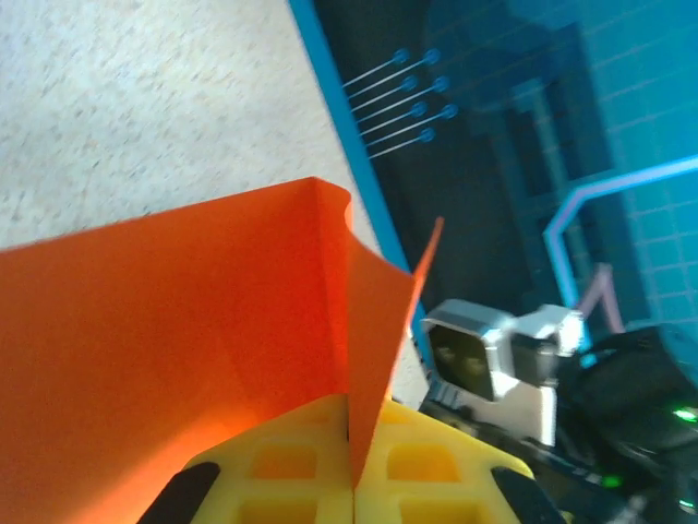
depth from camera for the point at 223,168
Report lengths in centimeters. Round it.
roughly 38 centimeters
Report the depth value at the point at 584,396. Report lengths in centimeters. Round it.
roughly 24 centimeters
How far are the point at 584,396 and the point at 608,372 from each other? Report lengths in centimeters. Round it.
roughly 2 centimeters
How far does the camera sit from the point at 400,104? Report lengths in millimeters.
roughly 603 millimeters
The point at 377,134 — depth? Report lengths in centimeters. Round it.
roughly 63 centimeters
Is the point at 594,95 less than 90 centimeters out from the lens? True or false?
true
